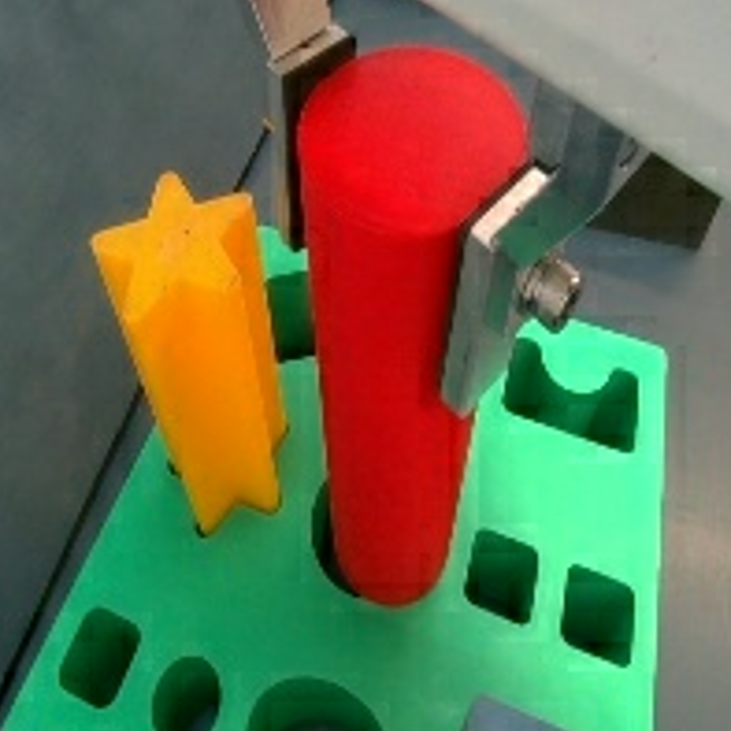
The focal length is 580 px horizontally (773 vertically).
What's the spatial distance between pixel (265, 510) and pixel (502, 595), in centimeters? Around 11.5 centimeters, point to point.
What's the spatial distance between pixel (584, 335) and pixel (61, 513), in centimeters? Around 28.0 centimeters, point to point.
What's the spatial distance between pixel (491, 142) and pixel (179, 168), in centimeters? Around 31.9 centimeters, point to point.
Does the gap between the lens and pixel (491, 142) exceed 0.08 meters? Yes
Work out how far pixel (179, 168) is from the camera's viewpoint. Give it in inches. It's 15.6 inches away.
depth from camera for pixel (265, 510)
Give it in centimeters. Estimated at 25.2 centimeters.
